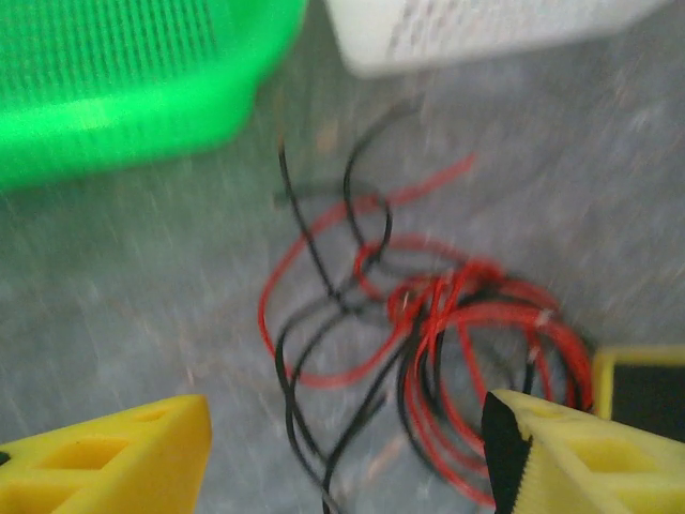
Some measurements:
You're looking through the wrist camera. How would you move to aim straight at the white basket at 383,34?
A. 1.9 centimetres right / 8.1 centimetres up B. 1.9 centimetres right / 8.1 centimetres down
A
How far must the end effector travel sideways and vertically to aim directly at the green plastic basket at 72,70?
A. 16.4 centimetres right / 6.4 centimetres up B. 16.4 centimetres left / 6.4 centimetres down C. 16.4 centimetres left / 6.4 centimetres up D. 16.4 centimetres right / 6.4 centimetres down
C
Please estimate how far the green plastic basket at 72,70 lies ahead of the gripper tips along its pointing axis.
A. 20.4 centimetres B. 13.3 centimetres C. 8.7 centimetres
A
